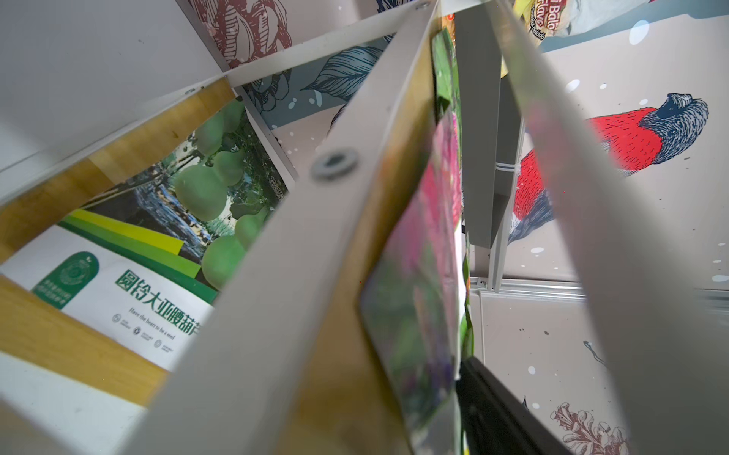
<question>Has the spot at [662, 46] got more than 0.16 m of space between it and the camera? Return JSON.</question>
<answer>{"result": true}</answer>
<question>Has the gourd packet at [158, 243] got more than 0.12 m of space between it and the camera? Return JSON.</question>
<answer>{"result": true}</answer>
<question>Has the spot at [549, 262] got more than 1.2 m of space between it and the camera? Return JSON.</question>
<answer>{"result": false}</answer>
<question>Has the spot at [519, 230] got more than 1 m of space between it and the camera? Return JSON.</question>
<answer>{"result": false}</answer>
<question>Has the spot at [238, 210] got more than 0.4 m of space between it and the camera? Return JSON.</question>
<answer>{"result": false}</answer>
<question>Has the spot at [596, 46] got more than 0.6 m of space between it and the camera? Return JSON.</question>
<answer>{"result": false}</answer>
